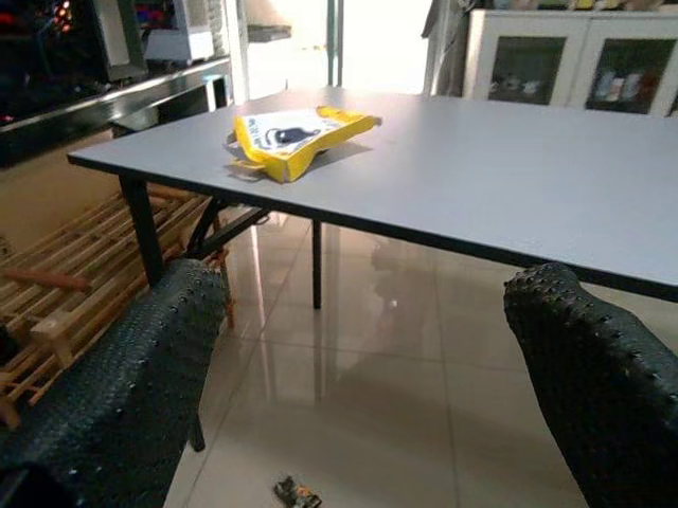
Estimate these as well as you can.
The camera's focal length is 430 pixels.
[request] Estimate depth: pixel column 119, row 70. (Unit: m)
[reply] Pixel column 119, row 70 sits about 1.078 meters away.
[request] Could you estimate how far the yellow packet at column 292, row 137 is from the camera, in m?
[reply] It's roughly 0.550 meters from the lens.
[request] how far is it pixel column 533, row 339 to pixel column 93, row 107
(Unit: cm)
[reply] Estimated: 112.9 centimeters.
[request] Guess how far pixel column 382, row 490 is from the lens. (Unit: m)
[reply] It's roughly 0.854 meters from the lens.
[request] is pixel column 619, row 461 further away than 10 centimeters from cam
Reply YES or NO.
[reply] NO
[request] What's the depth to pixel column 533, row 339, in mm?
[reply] I'd estimate 89 millimeters.
